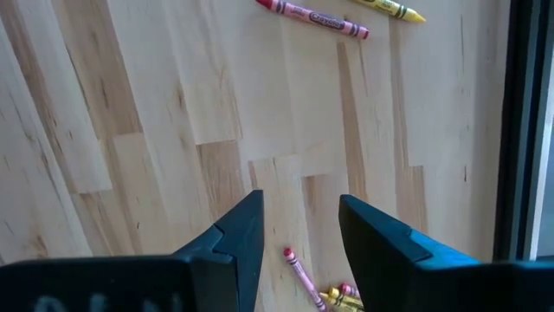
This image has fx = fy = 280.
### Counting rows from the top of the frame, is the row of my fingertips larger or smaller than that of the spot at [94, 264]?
smaller

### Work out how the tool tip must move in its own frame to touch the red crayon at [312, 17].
right by 1.4 cm; up by 8.1 cm; forward by 15.4 cm

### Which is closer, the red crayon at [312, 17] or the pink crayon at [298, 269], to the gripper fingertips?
the red crayon

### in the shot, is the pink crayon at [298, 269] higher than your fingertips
no

